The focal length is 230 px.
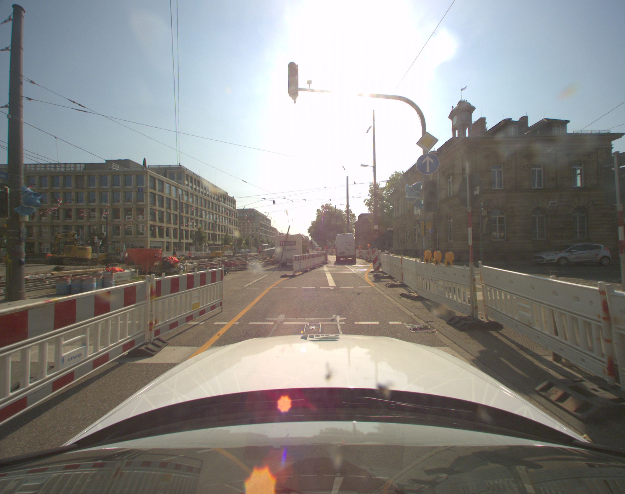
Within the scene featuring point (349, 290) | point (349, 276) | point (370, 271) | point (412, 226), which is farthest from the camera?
point (412, 226)

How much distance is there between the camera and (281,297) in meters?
7.04

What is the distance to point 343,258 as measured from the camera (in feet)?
75.1

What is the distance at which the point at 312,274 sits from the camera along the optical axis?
12776mm

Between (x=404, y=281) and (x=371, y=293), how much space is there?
1758mm

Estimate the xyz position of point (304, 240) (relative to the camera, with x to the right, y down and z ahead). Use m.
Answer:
(-1.11, -0.48, 21.07)

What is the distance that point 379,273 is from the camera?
11535mm

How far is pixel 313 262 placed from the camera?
16059mm

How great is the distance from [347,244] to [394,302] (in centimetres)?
1557

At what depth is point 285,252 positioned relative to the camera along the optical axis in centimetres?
1738

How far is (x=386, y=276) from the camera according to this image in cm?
1069

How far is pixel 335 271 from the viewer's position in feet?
45.3

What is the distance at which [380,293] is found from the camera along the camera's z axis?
7.43 metres

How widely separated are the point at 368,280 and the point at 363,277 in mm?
1088

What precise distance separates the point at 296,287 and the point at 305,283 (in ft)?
3.37

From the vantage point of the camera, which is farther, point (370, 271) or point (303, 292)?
point (370, 271)

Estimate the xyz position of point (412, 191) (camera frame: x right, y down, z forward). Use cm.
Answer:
(256, -143, 624)

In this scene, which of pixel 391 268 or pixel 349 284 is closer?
pixel 349 284

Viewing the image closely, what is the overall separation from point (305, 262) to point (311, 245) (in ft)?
38.7

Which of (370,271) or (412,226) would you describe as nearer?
(370,271)

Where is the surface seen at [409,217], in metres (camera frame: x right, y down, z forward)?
(12.65, -3.85, 32.03)

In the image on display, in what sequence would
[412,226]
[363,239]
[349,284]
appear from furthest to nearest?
[363,239] → [412,226] → [349,284]

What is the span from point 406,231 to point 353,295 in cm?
2934
